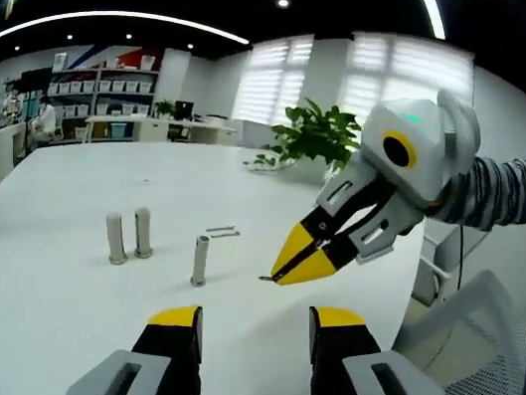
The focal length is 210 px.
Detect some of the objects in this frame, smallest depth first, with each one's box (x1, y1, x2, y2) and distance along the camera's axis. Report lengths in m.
1. gray metal cylinder: [106, 213, 127, 265]; 0.220 m
2. gray metal cylinder: [190, 236, 209, 287]; 0.233 m
3. gray metal cylinder: [134, 208, 153, 259]; 0.247 m
4. green potted plant: [246, 99, 362, 182]; 0.795 m
5. white desk: [84, 114, 237, 144]; 2.359 m
6. white window blind: [232, 36, 313, 124]; 3.146 m
7. black computer monitor: [173, 100, 194, 120]; 3.149 m
8. white storage bin: [125, 81, 138, 94]; 3.451 m

